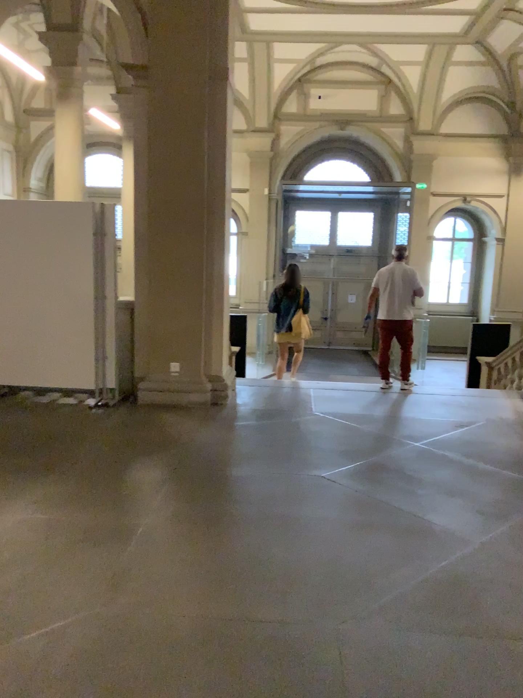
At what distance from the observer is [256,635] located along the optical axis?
2.31 metres

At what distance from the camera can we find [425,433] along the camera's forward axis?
16.4ft

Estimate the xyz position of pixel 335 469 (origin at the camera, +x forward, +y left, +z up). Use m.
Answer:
(4.14, -0.52, -0.87)

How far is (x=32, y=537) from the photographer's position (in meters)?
3.03

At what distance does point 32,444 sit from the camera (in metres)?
4.36

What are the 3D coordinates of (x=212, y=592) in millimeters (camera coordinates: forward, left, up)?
(2596, 225, -1096)

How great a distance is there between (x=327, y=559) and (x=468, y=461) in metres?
1.89

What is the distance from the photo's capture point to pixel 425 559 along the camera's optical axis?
2936mm

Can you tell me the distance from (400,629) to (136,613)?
110 centimetres

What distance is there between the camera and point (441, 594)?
2635 mm

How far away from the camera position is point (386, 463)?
14.0ft

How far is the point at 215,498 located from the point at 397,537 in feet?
3.66

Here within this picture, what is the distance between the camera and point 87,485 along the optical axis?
370cm

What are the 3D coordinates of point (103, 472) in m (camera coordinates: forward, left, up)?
(3.93, 1.08, -0.85)

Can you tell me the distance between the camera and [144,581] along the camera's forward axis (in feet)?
8.73

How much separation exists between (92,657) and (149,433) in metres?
2.70
